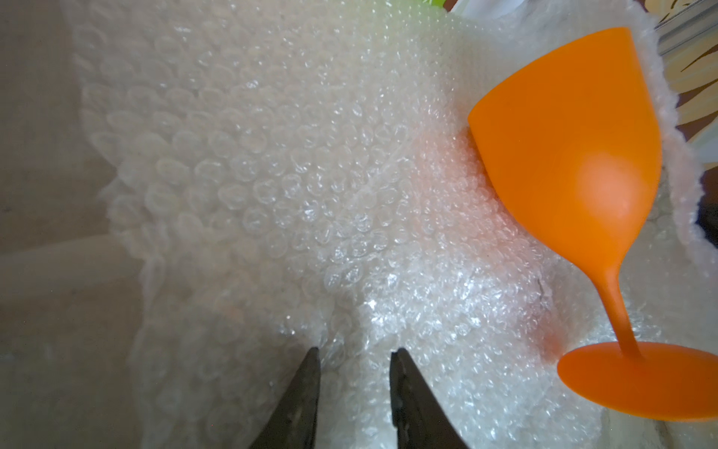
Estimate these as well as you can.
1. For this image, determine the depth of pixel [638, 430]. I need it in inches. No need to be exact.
8 inches from the camera.
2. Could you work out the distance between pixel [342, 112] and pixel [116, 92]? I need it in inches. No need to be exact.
4 inches or so.
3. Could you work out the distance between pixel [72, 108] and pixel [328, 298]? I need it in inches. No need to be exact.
Roughly 4 inches.
